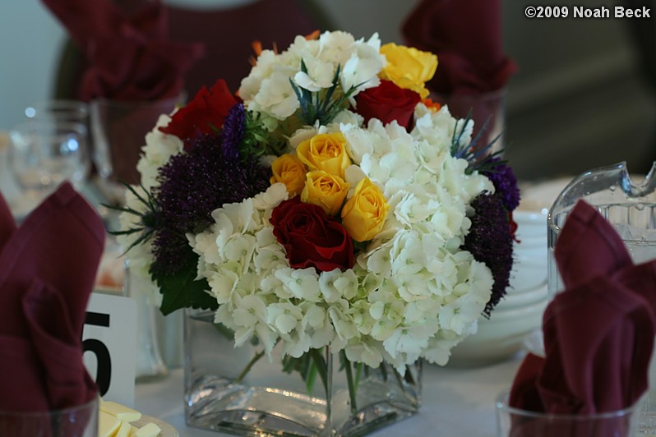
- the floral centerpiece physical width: 27 centimetres
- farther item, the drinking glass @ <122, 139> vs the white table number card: the drinking glass
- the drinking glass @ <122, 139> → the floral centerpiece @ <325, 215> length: 59 centimetres
